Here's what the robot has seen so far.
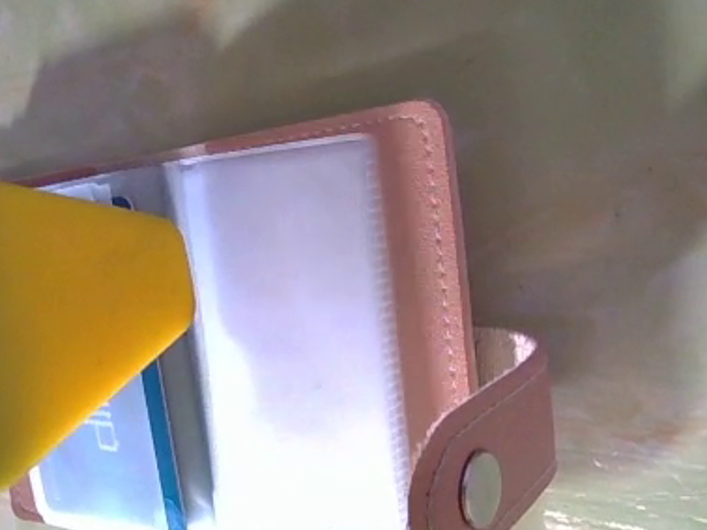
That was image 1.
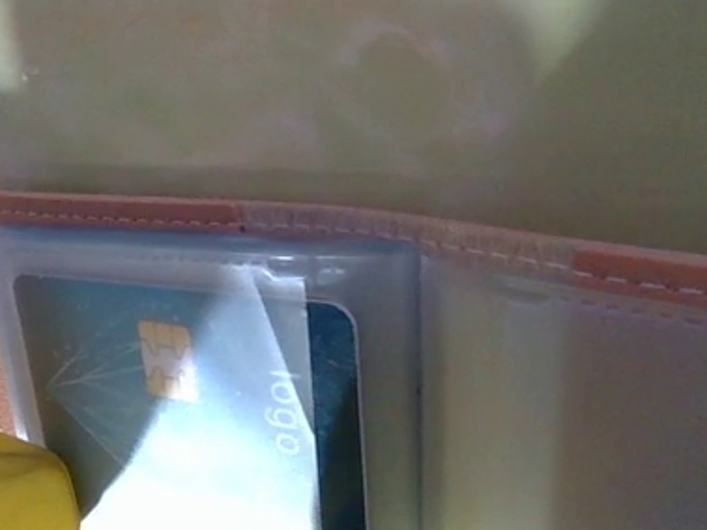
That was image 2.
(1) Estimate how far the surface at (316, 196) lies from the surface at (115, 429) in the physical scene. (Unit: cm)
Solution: 4.5 centimeters.
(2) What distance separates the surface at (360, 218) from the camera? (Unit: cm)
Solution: 8.9 centimeters.
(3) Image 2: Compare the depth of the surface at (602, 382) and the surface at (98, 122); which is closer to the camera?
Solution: The surface at (602, 382).
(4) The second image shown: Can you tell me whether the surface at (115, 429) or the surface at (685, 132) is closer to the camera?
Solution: The surface at (685, 132).
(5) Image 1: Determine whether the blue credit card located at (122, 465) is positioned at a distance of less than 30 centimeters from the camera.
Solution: Yes.
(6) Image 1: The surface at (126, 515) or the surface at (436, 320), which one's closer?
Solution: The surface at (436, 320).
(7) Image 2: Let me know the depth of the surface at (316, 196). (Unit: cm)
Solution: 9.1 centimeters.
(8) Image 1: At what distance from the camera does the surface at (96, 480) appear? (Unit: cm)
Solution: 18.7 centimeters.
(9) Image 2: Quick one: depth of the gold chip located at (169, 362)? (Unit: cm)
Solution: 9.3 centimeters.
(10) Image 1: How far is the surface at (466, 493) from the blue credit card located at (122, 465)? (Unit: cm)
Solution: 11.4 centimeters.
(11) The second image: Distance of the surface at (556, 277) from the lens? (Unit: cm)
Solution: 8.0 centimeters.
